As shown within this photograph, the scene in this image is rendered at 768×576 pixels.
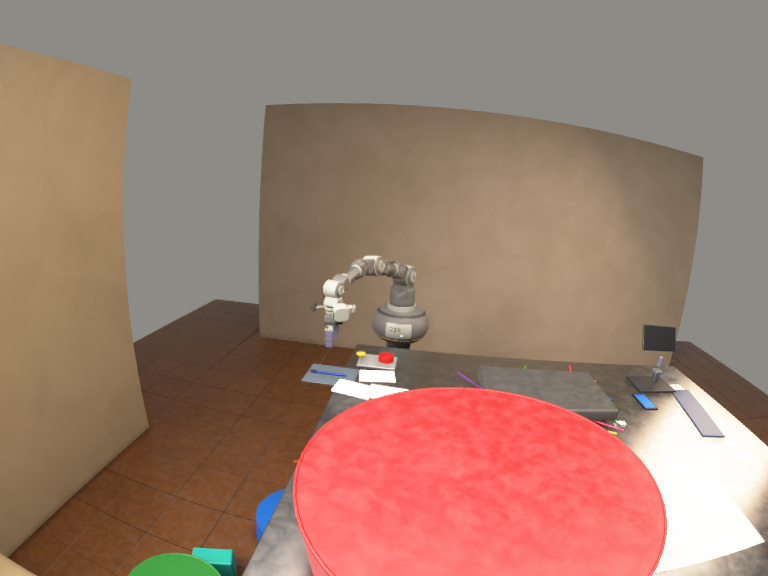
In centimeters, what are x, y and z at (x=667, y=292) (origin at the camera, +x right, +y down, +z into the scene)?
(300.5, 4.8, 338.7)

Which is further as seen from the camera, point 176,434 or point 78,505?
point 176,434

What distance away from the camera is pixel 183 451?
2.038 metres

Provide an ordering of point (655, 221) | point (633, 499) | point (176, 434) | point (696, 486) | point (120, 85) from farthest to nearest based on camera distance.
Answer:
point (655, 221) > point (176, 434) > point (120, 85) > point (696, 486) > point (633, 499)

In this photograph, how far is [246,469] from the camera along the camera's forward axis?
199.0cm

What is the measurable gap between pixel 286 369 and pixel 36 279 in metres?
2.294

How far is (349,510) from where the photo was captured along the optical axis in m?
0.654

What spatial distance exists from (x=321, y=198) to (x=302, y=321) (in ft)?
4.104

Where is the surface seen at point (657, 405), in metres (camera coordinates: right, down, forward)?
(1.270, 0.546, 1.448)

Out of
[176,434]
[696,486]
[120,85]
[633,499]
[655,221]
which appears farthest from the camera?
[655,221]

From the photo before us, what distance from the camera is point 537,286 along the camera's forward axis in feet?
11.662

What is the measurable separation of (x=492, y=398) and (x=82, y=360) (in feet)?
6.495

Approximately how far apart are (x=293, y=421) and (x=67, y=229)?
1.870m

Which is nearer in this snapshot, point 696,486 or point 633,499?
point 633,499

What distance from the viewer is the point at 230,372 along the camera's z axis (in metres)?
3.145

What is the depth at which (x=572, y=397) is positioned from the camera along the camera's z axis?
1405 millimetres

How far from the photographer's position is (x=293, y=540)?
78.3 cm

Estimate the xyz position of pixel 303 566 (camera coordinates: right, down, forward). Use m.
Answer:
(-0.180, 0.624, 0.709)

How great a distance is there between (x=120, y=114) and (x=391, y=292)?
1.868 metres

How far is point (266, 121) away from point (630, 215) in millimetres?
3708

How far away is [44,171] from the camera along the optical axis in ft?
4.080

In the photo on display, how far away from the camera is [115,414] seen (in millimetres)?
1861

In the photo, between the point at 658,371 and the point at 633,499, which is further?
the point at 658,371
